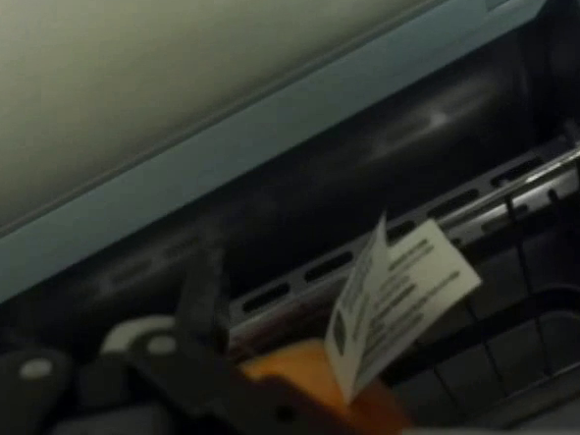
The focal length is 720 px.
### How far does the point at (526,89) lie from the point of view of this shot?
26.3 cm.

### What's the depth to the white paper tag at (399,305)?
17.0 cm.

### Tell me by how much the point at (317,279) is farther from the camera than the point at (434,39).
7.6 cm.

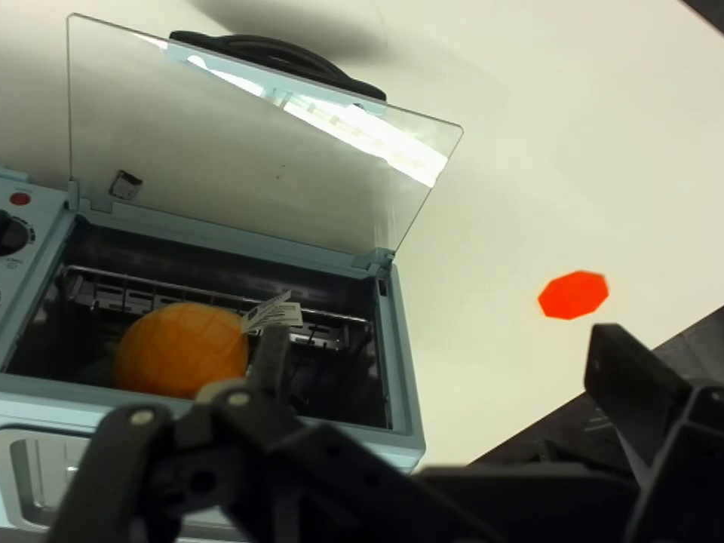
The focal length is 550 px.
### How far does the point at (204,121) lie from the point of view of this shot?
39.3 cm.

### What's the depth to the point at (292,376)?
52.9 cm.

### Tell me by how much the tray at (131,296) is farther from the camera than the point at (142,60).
13.3 cm.

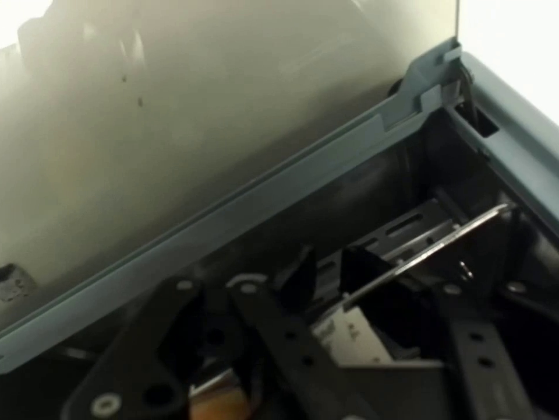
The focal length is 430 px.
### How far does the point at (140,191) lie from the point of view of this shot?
19.1 cm.

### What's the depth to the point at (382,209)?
24.6 cm.

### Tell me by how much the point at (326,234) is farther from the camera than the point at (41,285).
4.2 cm.

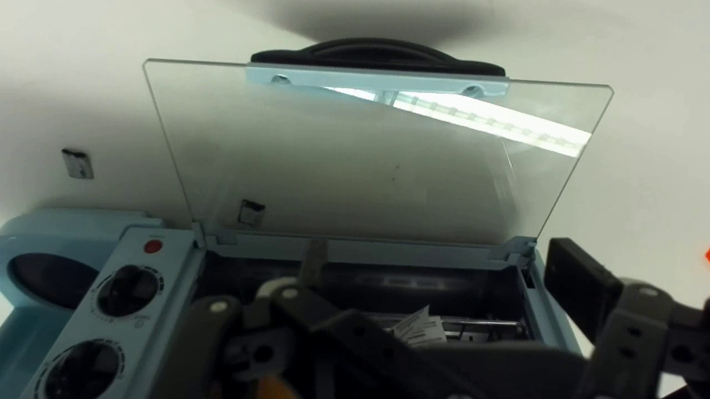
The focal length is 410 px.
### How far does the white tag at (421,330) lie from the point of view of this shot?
25.5 cm.

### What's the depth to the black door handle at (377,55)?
23.4 cm.

